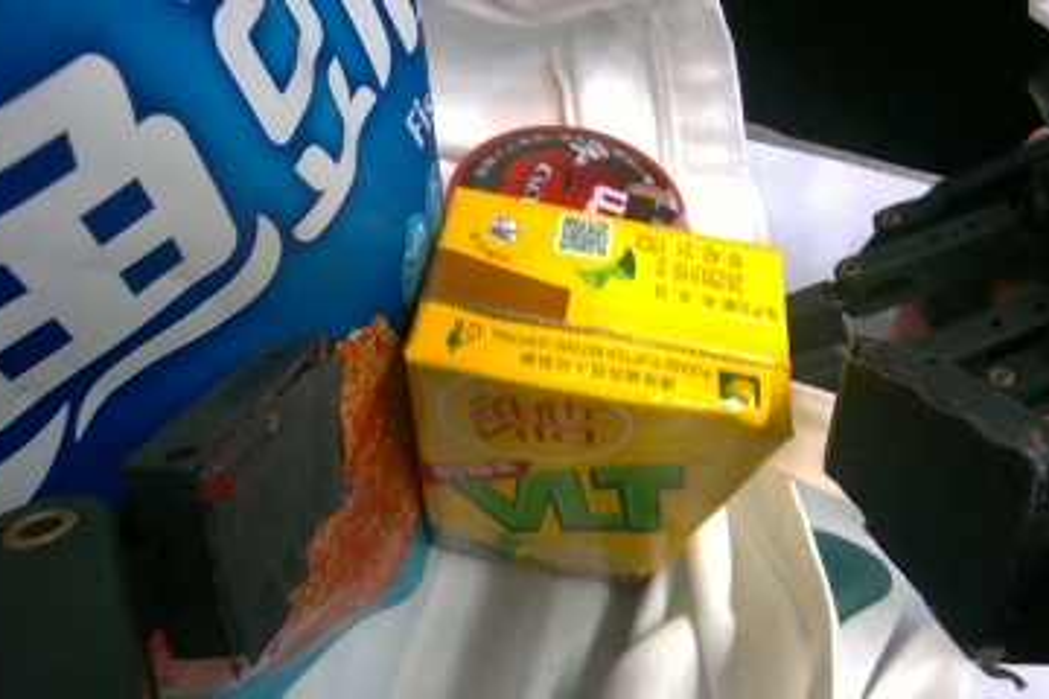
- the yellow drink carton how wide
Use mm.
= 63
